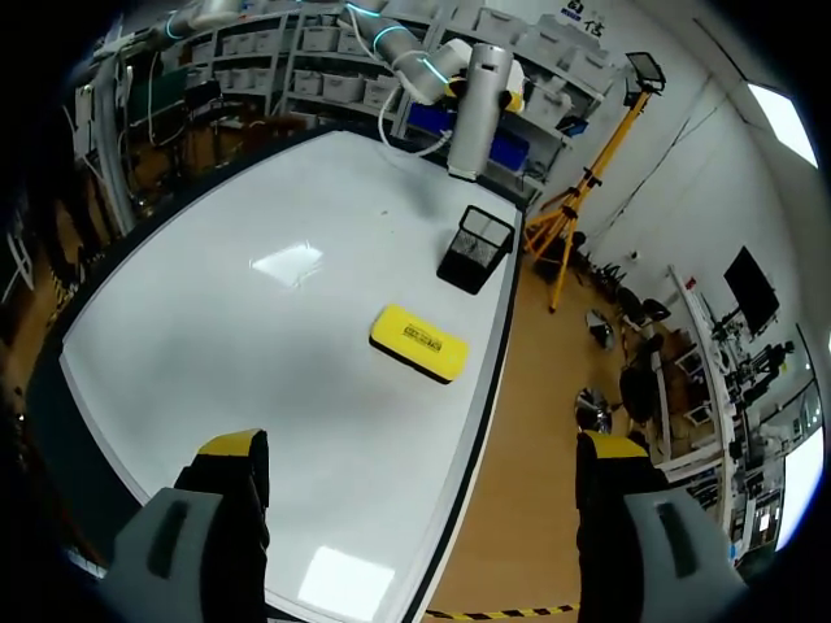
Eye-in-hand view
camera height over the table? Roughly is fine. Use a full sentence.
The lens's height over the table is 28 centimeters.
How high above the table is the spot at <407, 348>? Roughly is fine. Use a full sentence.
Relative to the table, the height of the spot at <407, 348> is 2 centimeters.
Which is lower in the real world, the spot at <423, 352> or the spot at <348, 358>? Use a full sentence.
The one that's lower is the spot at <348, 358>.
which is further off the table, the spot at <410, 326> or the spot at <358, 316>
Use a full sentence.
The one that's higher is the spot at <410, 326>.
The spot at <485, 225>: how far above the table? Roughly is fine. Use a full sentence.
The spot at <485, 225> is 8 centimeters above the table.
